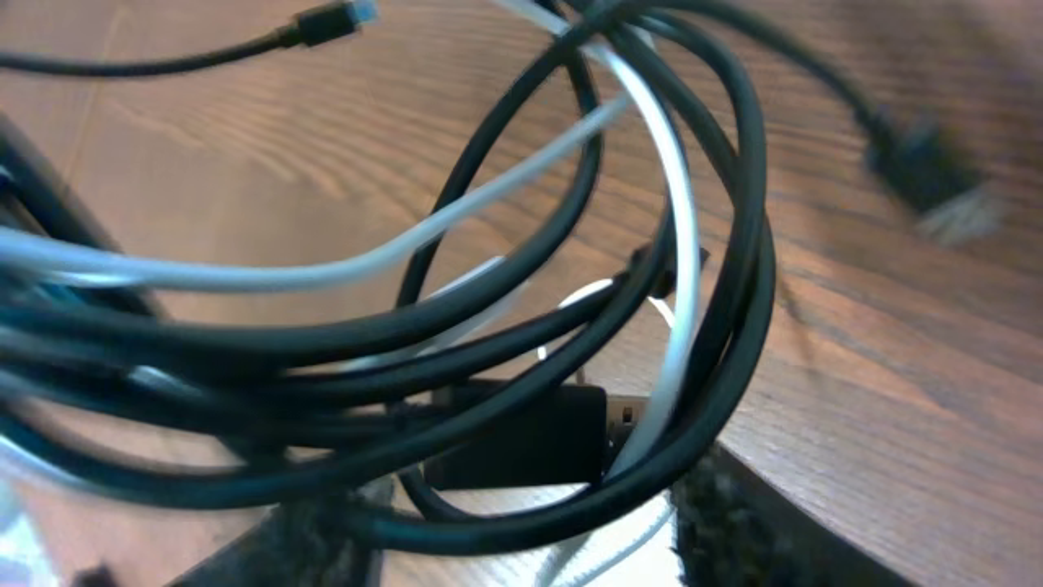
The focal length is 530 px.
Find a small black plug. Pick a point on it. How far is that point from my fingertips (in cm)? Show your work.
Where the fingertips would meet: pixel (515, 485), depth ≈ 9.5 cm
Small black plug: pixel (918, 162), depth ≈ 19.6 cm
Ahead = object depth - fingertip depth = 19.6 - 9.5 = 10.1 cm
Right of the fingertips ≈ 15.1 cm
Down from the fingertips ≈ -8.3 cm
Straight-line distance = √(ahead² + right² + down²) = √(10.1² + 15.1² + (-8.3)²) = 20.0 cm
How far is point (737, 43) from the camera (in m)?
0.240
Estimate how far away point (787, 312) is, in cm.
21.2
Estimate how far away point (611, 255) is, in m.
0.256
